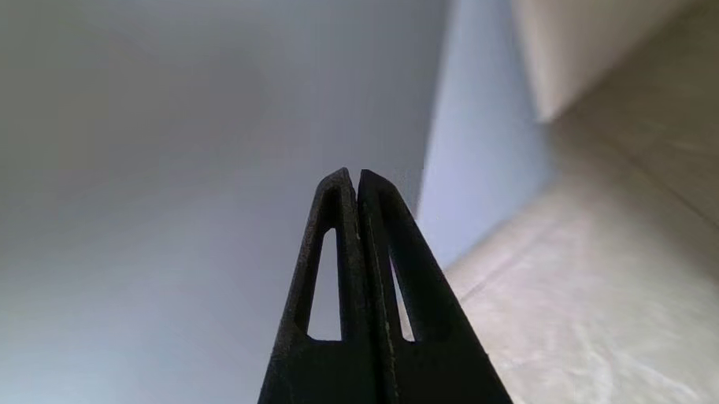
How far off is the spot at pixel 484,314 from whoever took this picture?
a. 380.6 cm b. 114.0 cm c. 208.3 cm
b
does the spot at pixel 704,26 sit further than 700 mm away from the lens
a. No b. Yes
b
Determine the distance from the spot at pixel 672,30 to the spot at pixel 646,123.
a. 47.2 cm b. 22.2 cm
b
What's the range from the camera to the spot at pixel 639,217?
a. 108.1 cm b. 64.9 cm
a
